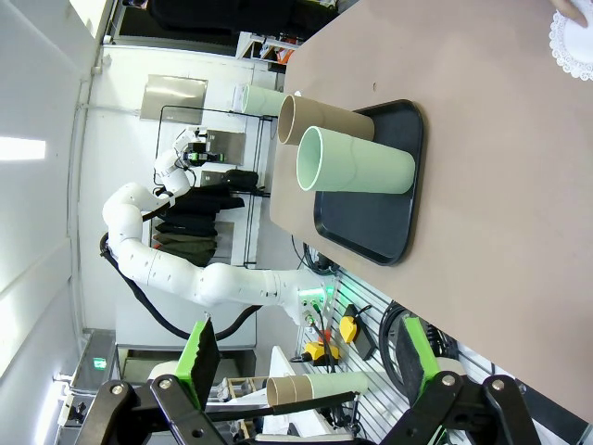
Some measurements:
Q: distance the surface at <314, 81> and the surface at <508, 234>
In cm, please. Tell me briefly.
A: The 3D distance between the surface at <314, 81> and the surface at <508, 234> comes to 69.1 cm.
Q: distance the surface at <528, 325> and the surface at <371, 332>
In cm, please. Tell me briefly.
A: The 3D distance between the surface at <528, 325> and the surface at <371, 332> comes to 53.7 cm.
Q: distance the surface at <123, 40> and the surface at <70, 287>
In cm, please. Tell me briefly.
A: The 3D distance between the surface at <123, 40> and the surface at <70, 287> comes to 326.7 cm.
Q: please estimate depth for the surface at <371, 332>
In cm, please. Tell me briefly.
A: The camera is separated from the surface at <371, 332> by 79.5 cm.
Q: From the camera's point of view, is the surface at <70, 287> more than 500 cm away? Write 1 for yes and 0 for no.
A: 0
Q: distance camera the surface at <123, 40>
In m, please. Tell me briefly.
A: From the viewpoint of this photo, the surface at <123, 40> is 3.504 m away.
